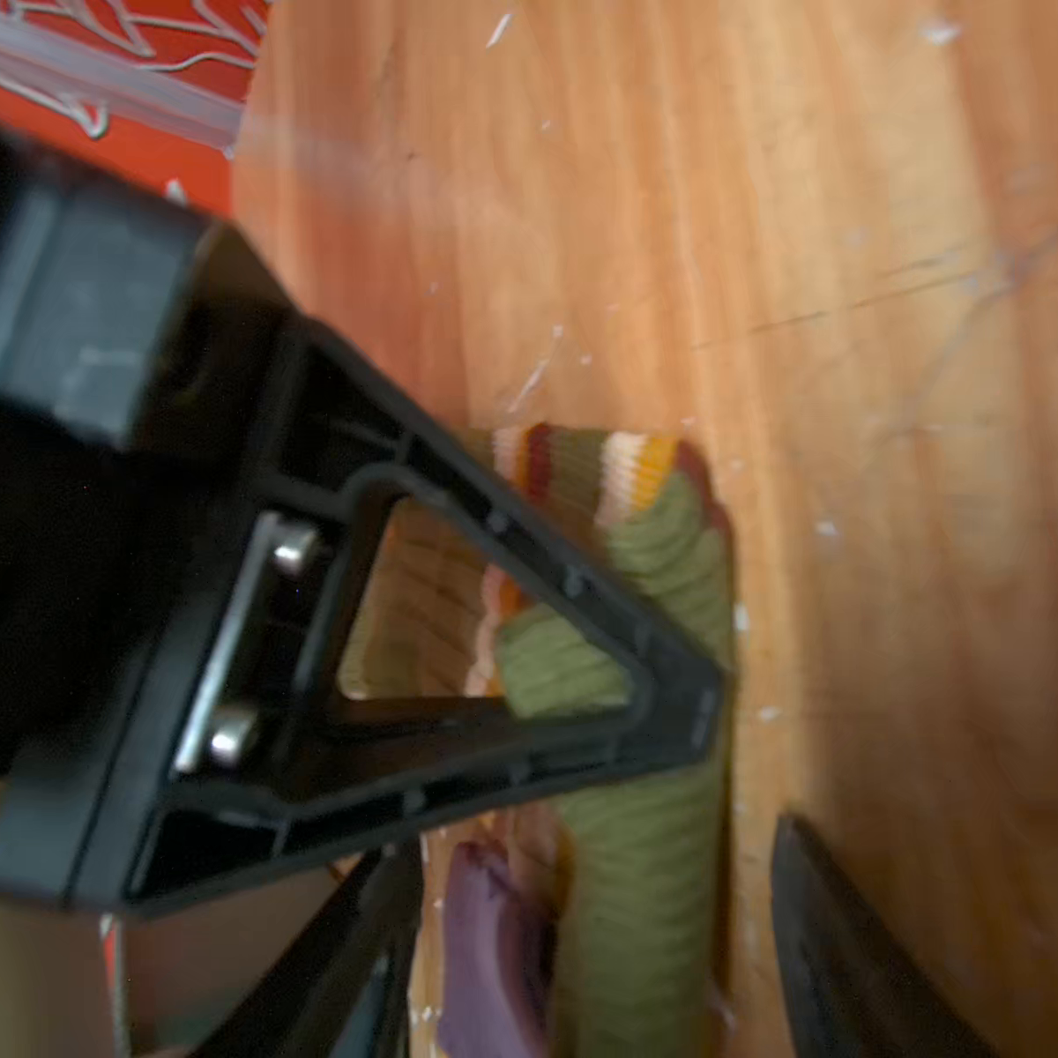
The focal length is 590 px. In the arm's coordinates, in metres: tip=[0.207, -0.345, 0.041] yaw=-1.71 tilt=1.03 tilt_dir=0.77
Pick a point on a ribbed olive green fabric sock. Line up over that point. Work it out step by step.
Ribbed olive green fabric sock: at (647, 871)
Where the gripper would land: (621, 840)
Offset right in the image ~ 0.003 m
Offset up in the image ~ -0.005 m
Image right, in the arm's axes = (cos(yaw), sin(yaw)) = (cos(-1.71), sin(-1.71)) = (-0.139, -0.990)
Image up, in the arm's axes = (-sin(yaw), cos(yaw)) = (0.990, -0.139)
Move = offset right * image right + offset up * image up = 0.003 * (-0.139, -0.990) + (-0.005) * (0.990, -0.139) = (-0.005, -0.002) m
Goal = tip + move = (0.207, -0.345) + (-0.005, -0.002) = (0.202, -0.347) m
Length of the move = sqrt((-0.005)**2 + (-0.002)**2) = 0.005 m
Lined up before the move (within 0.02 m)? 0.005 < 0.02, so yes
